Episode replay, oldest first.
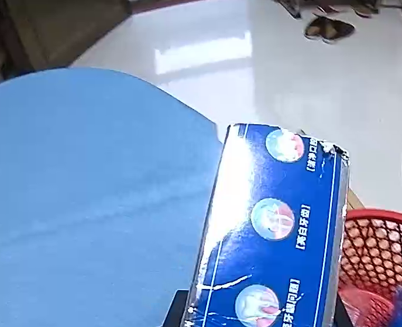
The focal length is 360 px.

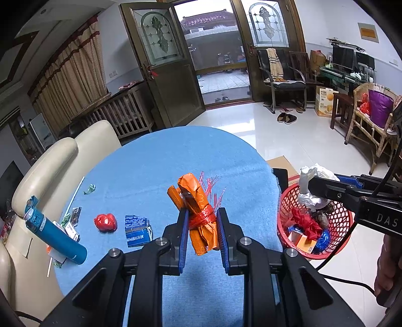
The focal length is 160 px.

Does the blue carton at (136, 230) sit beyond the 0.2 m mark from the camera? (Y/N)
Y.
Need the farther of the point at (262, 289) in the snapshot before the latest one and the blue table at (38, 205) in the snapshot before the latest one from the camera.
blue table at (38, 205) in the snapshot before the latest one
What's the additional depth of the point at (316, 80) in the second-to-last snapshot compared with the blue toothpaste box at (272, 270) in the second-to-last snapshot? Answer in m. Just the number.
1.42
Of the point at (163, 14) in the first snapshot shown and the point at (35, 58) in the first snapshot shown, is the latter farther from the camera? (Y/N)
N.
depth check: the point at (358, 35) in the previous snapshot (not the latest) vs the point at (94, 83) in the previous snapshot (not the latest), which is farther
point at (358, 35) in the previous snapshot (not the latest)
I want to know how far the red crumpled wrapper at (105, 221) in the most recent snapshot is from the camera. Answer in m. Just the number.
0.34
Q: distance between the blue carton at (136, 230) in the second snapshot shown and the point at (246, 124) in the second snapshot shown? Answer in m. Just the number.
1.87
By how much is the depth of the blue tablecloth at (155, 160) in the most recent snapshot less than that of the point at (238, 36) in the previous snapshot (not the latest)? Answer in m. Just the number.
1.34
